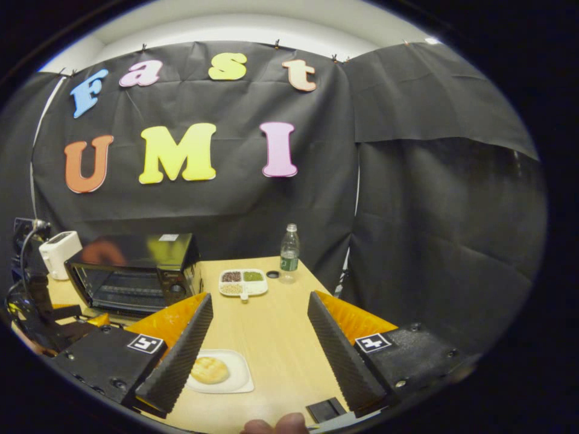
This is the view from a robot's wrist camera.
Is the spot at [385, 211] nearer than 130 cm to the camera or not?
yes
Ranking the spot at [218, 154] and the spot at [357, 134] by distance from the camera, which comes out farther?
The more distant is the spot at [357, 134].
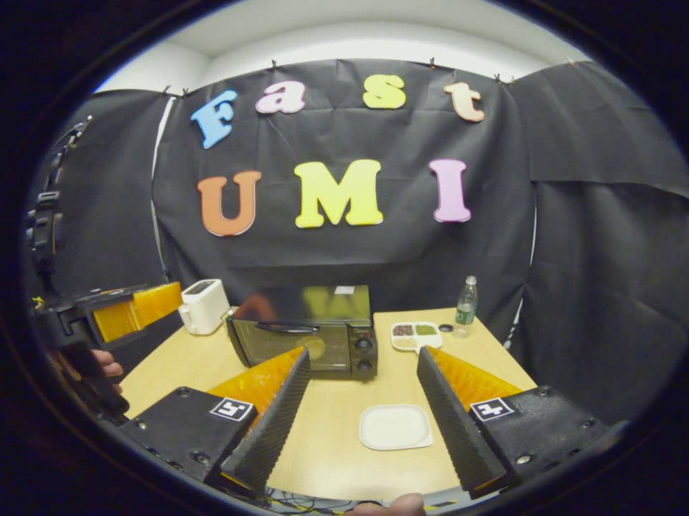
Is the spot at [231, 237] nearer than 64 cm to the camera or not?
no
Ranking the spot at [431, 282] and the spot at [222, 400] by distance from the camera, which comes out farther?
The more distant is the spot at [431, 282].
